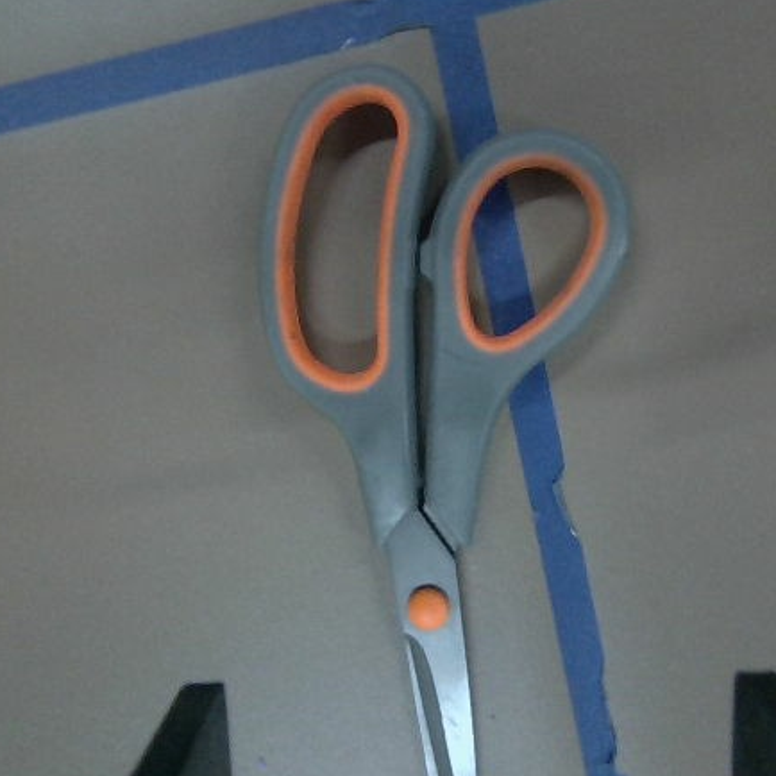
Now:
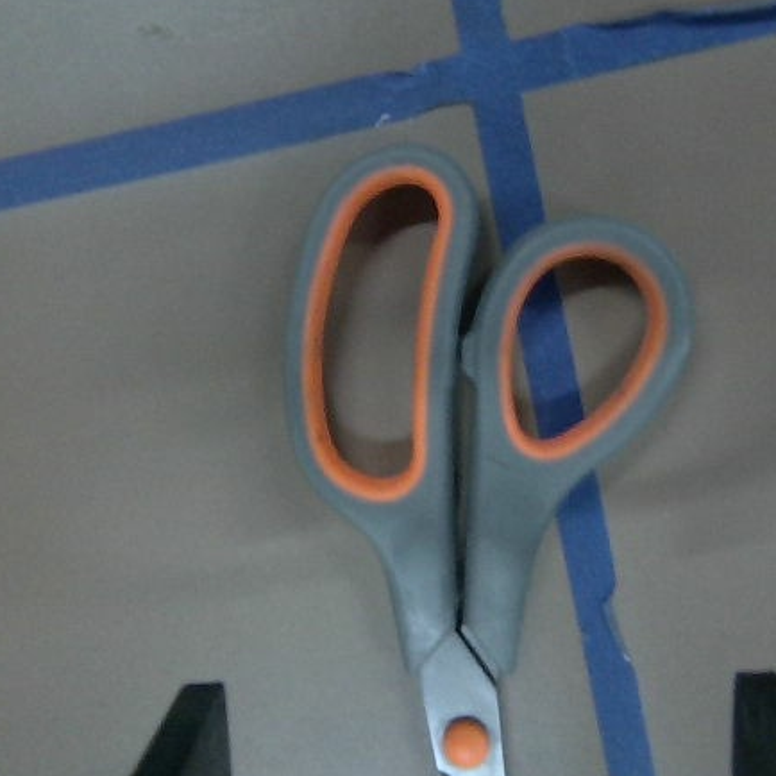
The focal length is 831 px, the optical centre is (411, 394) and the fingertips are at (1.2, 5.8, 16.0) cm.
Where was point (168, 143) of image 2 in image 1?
[151, 69]
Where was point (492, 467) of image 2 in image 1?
[448, 360]
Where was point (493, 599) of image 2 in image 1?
[451, 480]
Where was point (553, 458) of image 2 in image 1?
[504, 351]
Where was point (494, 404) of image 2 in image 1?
[449, 303]
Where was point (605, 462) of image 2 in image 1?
[551, 354]
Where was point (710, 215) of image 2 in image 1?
[647, 128]
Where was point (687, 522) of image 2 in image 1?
[631, 413]
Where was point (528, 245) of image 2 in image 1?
[479, 157]
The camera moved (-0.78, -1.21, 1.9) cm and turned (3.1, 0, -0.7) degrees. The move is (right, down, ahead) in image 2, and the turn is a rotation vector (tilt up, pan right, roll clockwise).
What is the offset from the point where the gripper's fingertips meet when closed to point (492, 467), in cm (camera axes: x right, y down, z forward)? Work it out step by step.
Same point in image 1: (448, 360)
Lens distortion: small
Without the rotation = (448, 360) rotated by (-3.1, 0, 0.7) degrees = (448, 405)
Parallax in y = 405 - 467 = -62 px
Pixels from centre = 405 - 394 = 11 px
Depth = (focal length * move down - pixels from centre * move ahead) / parallax = (831 * (-1.21) - 11 * 1.9) / (-62) = (-1005.51 - 20.9) / (-62) = -1026.41 / (-62) = 16.6 cm
Right of the camera = (x - centre x) * depth / focal length = (492 - 411) * 16.6 / 831 = 1.6 cm
Down from the camera = (y - centre y) * depth / focal length = (467 - 394) * 16.6 / 831 = 1.5 cm
From the fingertips = (right, down, depth) - fingertips = (1.6, 1.5, 16.6) - (1.2, 5.8, 16.0) = (0.4, -4.3, 0.6) cm
Is that point where the fingertips would close? no
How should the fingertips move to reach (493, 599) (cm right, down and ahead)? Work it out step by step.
Same point in image 1: (451, 480)
Lens distortion: small
Without the rotation = (451, 480) rotated by (-3.1, 0, 0.7) degrees = (450, 526)
Parallax in y = 526 - 599 = -73 px
Pixels from centre = 526 - 394 = 132 px
Depth = (focal length * move down - pixels from centre * move ahead) / parallax = (831 * (-1.21) - 132 * 1.9) / (-73) = (-1005.51 - 250.8) / (-73) = -1256.31 / (-73) = 17.2 cm
Right of the camera = (x - centre x) * depth / focal length = (493 - 411) * 17.2 / 831 = 1.7 cm
Down from the camera = (y - centre y) * depth / focal length = (599 - 394) * 17.2 / 831 = 4.2 cm
From the fingertips = (right, down, depth) - fingertips = (1.7, 4.2, 17.2) - (1.2, 5.8, 16.0) = (0.5, -1.6, 1.2) cm
Is that point where the fingertips would close? maybe
